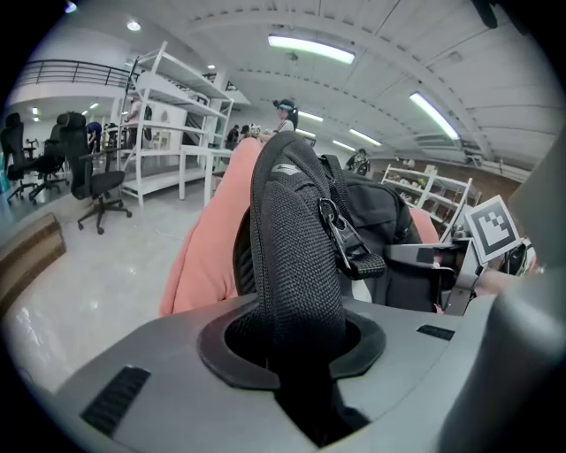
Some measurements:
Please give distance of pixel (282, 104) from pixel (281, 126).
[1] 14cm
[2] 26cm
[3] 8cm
2

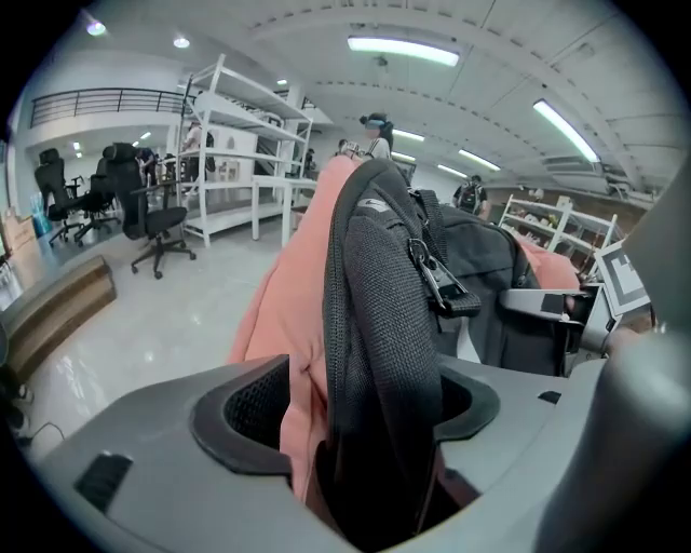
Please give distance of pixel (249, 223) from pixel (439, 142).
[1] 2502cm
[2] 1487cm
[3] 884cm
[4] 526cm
4

